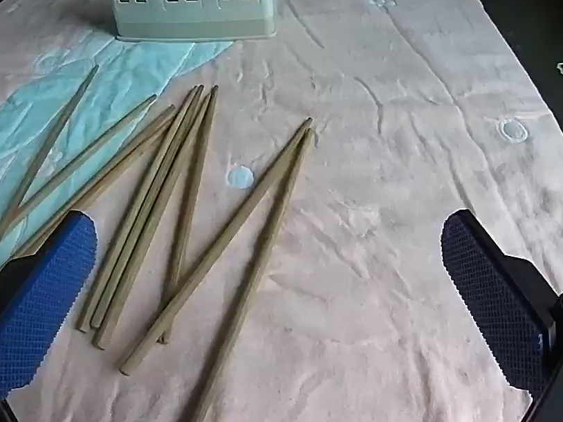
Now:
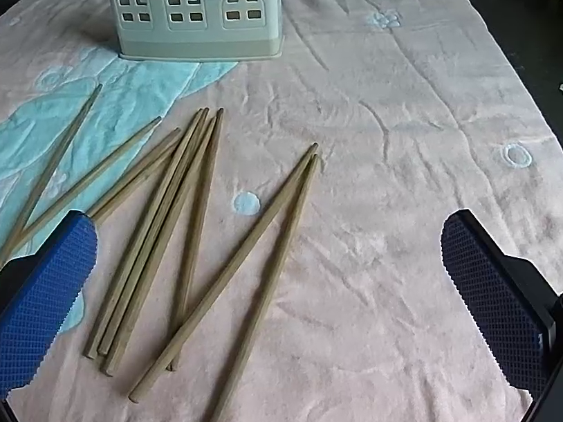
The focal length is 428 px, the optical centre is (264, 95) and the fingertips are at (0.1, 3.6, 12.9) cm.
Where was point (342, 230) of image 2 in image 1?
[336, 202]
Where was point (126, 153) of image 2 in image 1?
[121, 131]
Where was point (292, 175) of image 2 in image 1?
[286, 149]
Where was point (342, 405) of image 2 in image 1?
[336, 378]
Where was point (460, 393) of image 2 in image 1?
[457, 367]
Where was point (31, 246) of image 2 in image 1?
[27, 229]
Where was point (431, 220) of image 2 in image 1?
[425, 192]
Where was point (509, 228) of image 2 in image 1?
[505, 202]
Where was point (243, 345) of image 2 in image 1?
[234, 318]
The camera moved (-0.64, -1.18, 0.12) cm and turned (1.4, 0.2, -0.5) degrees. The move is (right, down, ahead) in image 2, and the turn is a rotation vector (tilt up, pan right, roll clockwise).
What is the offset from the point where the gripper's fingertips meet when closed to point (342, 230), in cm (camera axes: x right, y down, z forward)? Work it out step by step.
Same point in image 1: (336, 202)
Lens distortion: too large to triangulate
Depth by eye ≈ 27.9 cm
Right of the camera ≈ 5.3 cm
Down from the camera ≈ 9.2 cm
From the fingertips = (right, down, depth) - fingertips = (5.3, 9.2, 27.9) - (0.1, 3.6, 12.9) = (5.2, 5.6, 15.0) cm
Between the fingers? no
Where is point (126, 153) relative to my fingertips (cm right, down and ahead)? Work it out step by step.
Same point in image 1: (121, 131)
Lens distortion: too large to triangulate
Depth by eye ≈ 35.5 cm
Right of the camera ≈ -12.0 cm
Down from the camera ≈ 5.1 cm
From the fingertips = (right, down, depth) - fingertips = (-12.0, 5.1, 35.5) - (0.1, 3.6, 12.9) = (-12.1, 1.5, 22.6) cm
Between the fingers? no
